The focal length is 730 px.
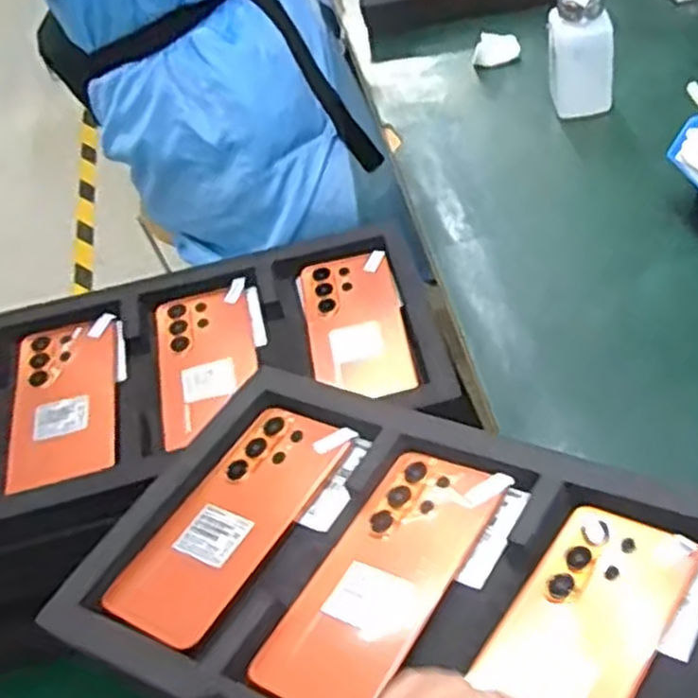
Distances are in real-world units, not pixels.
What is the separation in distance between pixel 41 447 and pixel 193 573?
21.5 centimetres

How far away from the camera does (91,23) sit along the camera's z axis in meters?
0.988

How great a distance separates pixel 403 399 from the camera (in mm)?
561

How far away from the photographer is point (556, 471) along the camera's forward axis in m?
0.419

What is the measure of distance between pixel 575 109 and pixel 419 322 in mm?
281

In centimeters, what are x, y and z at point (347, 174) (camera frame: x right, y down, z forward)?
(0.8, -23.2, 107.3)

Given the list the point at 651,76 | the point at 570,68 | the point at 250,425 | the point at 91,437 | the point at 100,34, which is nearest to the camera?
the point at 250,425

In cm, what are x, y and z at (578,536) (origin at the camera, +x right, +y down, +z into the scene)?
(12.8, 10.5, 38.4)

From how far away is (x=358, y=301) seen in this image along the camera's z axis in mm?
650

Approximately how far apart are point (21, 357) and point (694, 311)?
547mm

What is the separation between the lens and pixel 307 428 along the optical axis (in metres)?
0.518

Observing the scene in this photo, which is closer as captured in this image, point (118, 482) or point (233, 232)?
point (118, 482)

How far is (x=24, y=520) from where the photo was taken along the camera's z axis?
1.861ft

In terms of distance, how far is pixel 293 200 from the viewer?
1.054 m

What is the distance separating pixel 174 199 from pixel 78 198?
126.7cm

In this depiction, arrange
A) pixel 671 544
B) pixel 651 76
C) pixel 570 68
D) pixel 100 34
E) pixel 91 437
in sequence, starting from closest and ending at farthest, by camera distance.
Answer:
pixel 671 544, pixel 91 437, pixel 570 68, pixel 651 76, pixel 100 34

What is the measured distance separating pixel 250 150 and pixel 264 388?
56.1 cm

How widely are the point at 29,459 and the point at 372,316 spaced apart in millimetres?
281

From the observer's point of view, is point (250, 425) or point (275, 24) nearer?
point (250, 425)

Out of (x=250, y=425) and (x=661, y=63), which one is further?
(x=661, y=63)

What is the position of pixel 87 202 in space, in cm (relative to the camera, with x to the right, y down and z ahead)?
(-68.2, -37.5, 226.4)

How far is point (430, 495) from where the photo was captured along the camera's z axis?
0.442 meters

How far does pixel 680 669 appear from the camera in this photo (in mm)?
319
